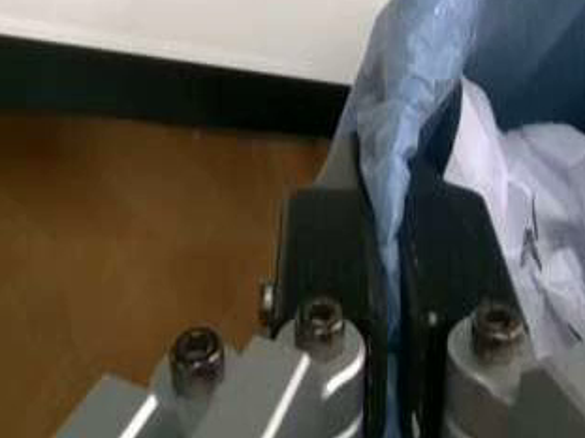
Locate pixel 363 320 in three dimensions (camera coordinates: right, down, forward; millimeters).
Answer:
(11, 11, 91)

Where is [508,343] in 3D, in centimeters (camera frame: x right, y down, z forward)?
(3.0, 1.3, 8.4)

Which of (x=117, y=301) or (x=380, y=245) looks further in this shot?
(x=117, y=301)

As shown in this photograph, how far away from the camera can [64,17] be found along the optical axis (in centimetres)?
18.7

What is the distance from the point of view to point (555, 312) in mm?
158

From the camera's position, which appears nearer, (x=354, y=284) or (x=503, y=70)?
(x=354, y=284)

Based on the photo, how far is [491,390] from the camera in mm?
82

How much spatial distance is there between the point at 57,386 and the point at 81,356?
1.87 inches

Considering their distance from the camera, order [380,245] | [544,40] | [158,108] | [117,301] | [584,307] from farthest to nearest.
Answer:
1. [117,301]
2. [158,108]
3. [544,40]
4. [584,307]
5. [380,245]

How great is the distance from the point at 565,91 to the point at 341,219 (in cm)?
12.5

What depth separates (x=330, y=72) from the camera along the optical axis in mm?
226

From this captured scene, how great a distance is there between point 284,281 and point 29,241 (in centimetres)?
97.1

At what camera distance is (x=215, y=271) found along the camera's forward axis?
43.08 inches

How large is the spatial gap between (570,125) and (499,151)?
0.047 metres

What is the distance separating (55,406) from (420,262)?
0.891 m

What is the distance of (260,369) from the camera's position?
0.079m

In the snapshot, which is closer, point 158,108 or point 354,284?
point 354,284

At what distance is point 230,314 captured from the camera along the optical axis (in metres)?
1.068

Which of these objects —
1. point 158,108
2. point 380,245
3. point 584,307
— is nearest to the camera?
point 380,245

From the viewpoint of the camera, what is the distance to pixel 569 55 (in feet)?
0.612

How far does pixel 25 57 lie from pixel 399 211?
0.425 feet

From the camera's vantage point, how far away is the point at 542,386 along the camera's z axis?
0.246ft

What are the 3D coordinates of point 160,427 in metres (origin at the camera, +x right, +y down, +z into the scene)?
(-0.018, 0.021, 0.083)
